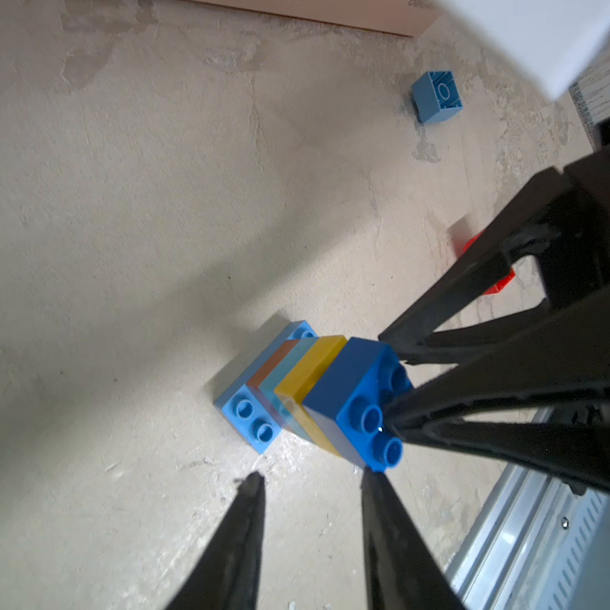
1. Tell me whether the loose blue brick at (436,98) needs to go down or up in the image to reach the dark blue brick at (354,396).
Down.
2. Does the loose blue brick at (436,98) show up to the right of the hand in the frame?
Yes.
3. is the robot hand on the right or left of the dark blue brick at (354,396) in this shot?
Left.
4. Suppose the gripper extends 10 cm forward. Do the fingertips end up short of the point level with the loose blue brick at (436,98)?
Yes.
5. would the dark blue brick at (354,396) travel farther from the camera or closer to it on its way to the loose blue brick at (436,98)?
Farther.
